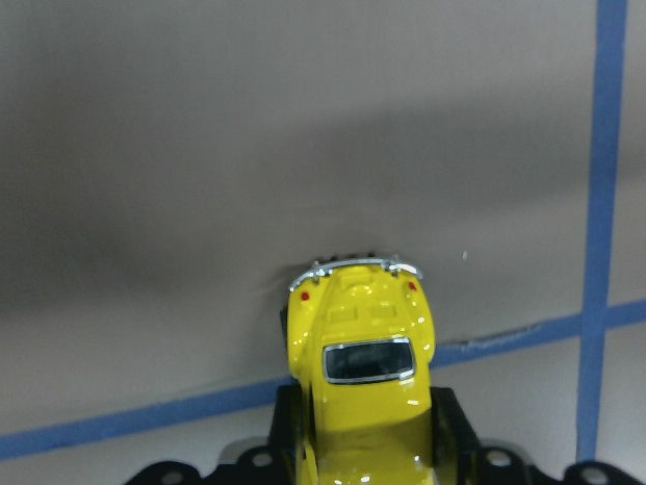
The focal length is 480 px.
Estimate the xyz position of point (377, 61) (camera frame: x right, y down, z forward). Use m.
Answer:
(0.016, -0.053, 0.142)

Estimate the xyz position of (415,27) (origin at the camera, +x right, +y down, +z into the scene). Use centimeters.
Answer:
(2.7, -6.2, 14.0)

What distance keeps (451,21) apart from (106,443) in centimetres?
18.3

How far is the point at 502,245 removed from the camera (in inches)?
6.62

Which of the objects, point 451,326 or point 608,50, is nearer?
point 608,50

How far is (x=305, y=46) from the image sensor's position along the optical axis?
138mm

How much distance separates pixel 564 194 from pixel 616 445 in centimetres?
12.4

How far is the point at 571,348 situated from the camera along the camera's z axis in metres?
0.188

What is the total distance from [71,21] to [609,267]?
19.2cm

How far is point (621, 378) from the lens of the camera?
196 mm

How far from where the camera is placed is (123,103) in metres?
0.137

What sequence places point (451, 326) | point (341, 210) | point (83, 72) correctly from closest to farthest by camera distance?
point (83, 72), point (341, 210), point (451, 326)

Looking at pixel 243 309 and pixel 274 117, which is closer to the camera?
pixel 274 117

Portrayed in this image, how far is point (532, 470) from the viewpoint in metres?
0.105

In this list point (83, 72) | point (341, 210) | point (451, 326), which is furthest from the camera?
point (451, 326)

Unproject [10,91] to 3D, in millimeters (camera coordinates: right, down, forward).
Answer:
(-85, -42, 132)

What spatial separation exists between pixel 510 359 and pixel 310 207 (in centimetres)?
10.0

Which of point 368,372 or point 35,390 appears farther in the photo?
point 35,390

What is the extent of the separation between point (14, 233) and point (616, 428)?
242mm

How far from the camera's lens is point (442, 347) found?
0.589ft

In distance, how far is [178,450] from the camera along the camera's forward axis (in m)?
0.180

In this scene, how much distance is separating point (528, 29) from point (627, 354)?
5.26 inches

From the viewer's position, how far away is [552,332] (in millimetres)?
184
